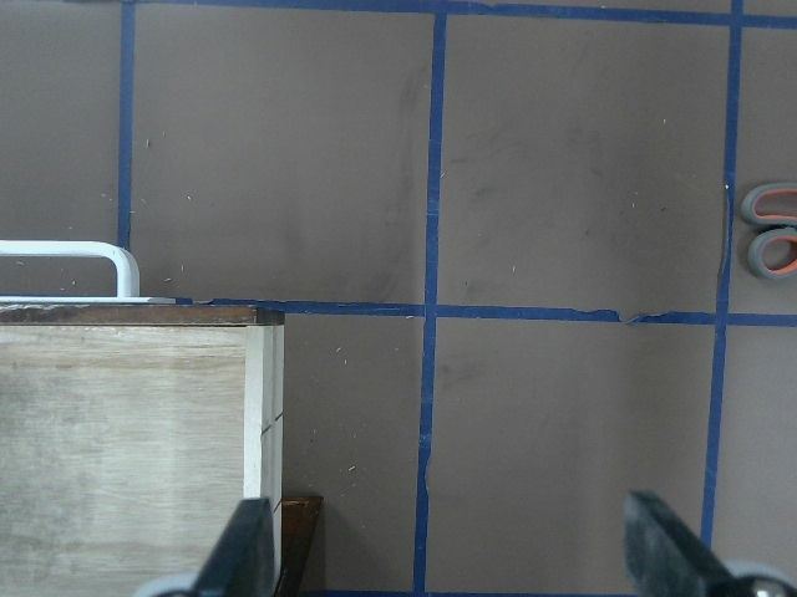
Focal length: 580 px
[request] Would the handle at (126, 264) need a longer hook than the scissors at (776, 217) to pull it in to the camera?
[reply] no
[request] If a sensor reports each object's distance from the lens in meters, which reading would be higher, the handle or the scissors?
[reply] the scissors
[request] Which direction, left or right, in the image should the scissors be carried to place it onto the handle?
[reply] left
[request] Sweeping your eyes across this photo in one direction, from which side, left or right, should you start so that the scissors is seen before the handle?
[reply] right
